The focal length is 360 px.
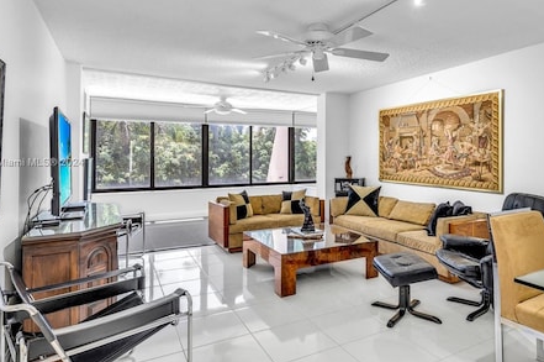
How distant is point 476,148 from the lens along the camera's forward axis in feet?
14.1

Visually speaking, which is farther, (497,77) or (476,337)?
(497,77)

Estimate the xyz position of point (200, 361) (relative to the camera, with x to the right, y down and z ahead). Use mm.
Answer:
(-463, 1212, 2622)

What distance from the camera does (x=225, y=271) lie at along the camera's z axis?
4612 mm

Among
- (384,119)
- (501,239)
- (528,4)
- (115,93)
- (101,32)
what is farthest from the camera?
(115,93)

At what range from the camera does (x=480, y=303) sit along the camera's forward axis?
3.13 meters

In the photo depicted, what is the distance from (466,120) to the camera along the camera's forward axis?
442 centimetres

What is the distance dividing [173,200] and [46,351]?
684 cm

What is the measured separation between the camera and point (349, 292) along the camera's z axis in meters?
3.74

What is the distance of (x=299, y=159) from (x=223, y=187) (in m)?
2.21

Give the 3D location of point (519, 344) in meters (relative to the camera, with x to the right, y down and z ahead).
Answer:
(1.83, 1.20, 2.53)

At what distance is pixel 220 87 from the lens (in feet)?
20.8

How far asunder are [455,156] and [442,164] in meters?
0.26

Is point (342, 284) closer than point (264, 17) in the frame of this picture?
No

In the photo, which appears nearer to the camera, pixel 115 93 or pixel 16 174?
pixel 16 174

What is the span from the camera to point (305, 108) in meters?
9.13

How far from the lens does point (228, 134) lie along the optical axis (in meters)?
9.35

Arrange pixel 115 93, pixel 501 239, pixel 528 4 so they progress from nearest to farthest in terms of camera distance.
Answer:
pixel 501 239 < pixel 528 4 < pixel 115 93

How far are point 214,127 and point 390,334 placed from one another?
284 inches

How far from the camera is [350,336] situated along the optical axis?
9.21 feet

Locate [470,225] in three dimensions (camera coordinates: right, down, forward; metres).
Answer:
(2.26, 0.50, 3.91)

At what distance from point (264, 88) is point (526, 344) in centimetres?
508

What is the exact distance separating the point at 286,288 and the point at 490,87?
3.38m
